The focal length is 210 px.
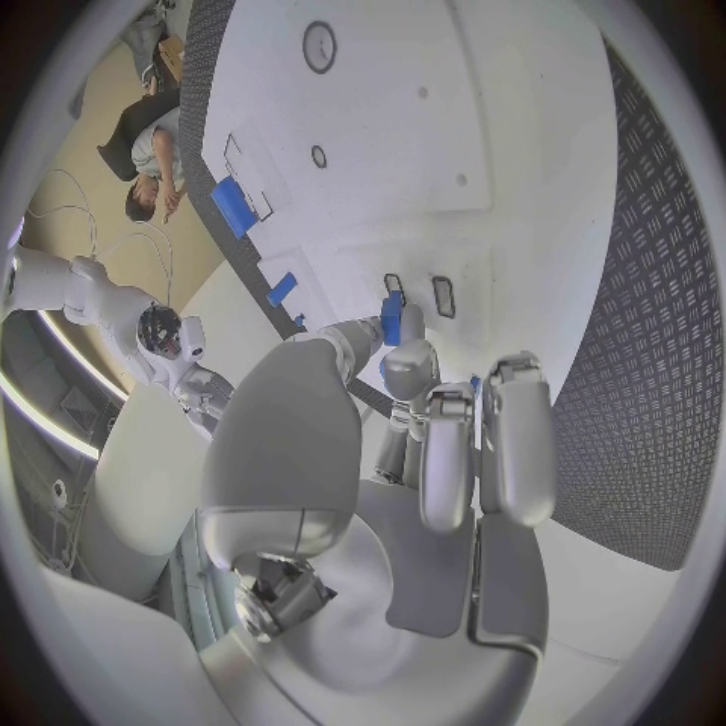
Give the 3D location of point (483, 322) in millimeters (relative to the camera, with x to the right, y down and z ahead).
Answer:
(66, -20, 103)

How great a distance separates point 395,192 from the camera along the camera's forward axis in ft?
0.276

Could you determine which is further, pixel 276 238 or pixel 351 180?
pixel 276 238

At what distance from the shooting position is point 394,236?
0.356 ft

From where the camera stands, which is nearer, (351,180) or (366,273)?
(351,180)

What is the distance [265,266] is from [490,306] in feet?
0.970

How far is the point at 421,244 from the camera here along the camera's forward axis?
99 millimetres

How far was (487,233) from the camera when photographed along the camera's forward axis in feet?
0.241

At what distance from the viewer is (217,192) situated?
0.535ft

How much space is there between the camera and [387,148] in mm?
70

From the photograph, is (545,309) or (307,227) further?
(307,227)

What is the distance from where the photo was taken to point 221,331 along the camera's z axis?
126.1 cm

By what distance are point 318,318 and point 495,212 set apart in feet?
0.765

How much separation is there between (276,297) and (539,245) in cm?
23.2

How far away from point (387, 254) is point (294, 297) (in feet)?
0.629

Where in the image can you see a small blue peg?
(394, 318)

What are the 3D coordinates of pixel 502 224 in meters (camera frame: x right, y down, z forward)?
(0.057, -0.048, 0.066)

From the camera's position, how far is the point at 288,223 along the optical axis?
0.175 metres
